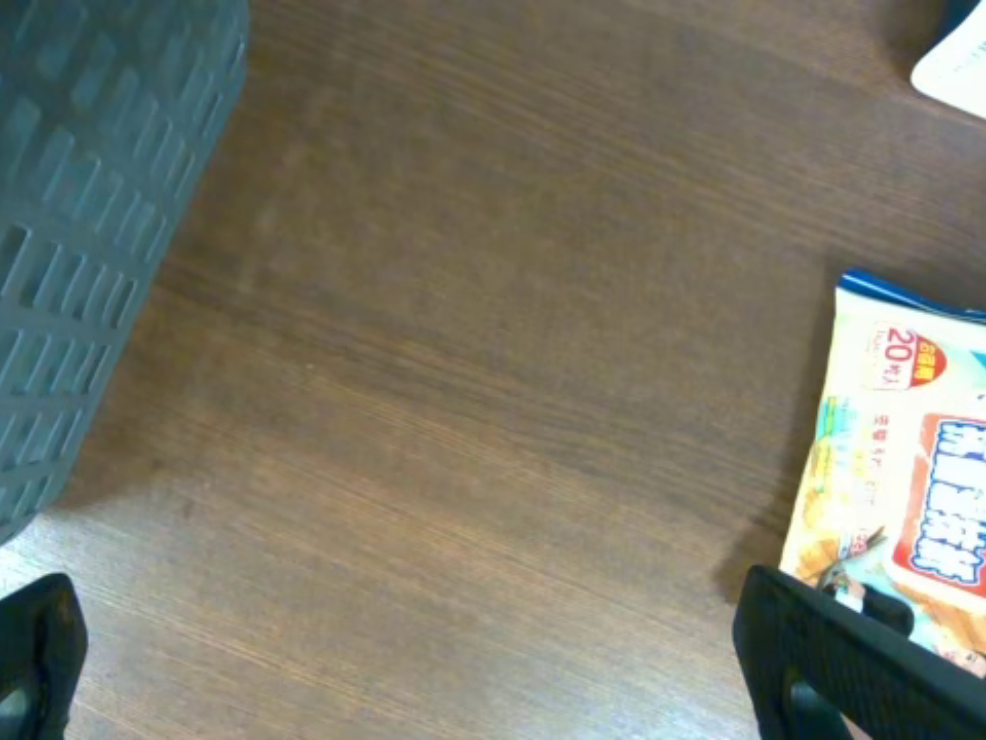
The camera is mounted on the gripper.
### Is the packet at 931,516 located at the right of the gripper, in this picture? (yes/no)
Yes.

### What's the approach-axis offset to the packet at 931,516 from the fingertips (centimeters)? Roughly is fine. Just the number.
22

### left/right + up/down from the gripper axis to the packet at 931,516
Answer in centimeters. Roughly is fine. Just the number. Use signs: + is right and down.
(28, 15)

